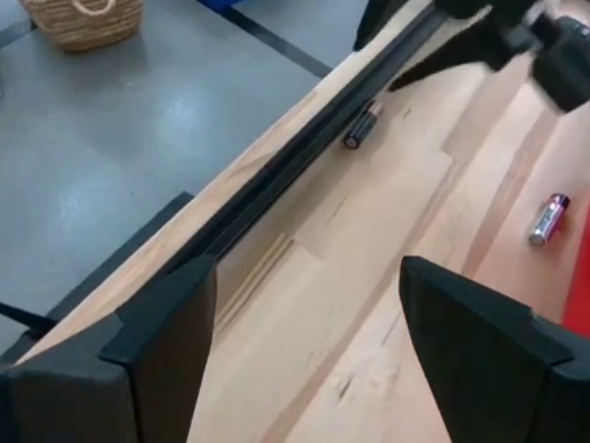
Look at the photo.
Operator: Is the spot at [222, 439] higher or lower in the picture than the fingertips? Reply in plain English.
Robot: In the picture, the spot at [222, 439] appears lower than the fingertips.
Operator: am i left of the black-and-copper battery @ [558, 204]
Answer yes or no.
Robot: yes
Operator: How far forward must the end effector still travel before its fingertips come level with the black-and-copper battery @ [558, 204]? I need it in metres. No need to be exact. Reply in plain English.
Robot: The fingertips would come level with the black-and-copper battery @ [558, 204] after a forward move of 0.21 m.
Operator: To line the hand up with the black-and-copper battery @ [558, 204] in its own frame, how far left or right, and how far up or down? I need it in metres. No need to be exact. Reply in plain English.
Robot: To line the gripper up with the black-and-copper battery @ [558, 204] in its own frame, it should move 0.20 m right and 0.06 m down.
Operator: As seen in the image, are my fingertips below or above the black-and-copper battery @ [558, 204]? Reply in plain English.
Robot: The fingertips appear below the black-and-copper battery @ [558, 204] in the image.
